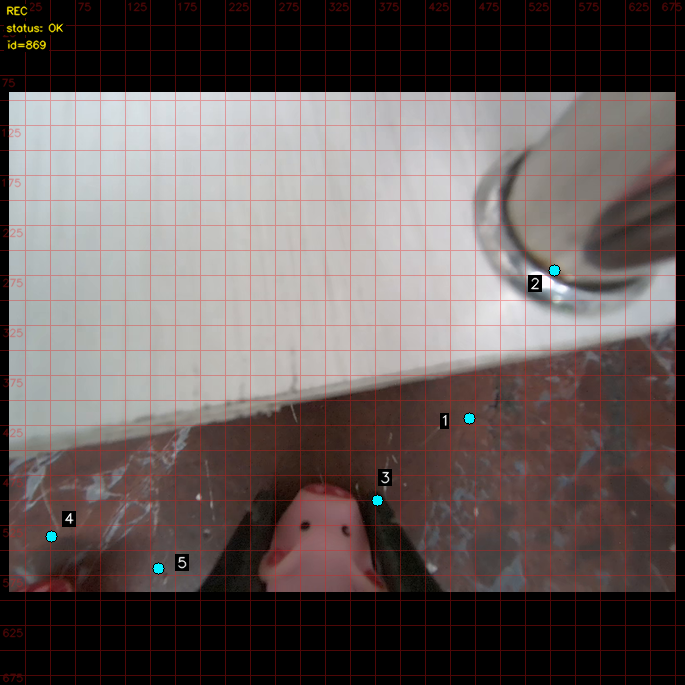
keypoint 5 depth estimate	3.5in
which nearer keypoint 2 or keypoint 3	keypoint 2
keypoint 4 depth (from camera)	3.4in
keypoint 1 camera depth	4.4in
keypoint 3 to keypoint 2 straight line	2.8in
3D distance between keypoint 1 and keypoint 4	6.0in
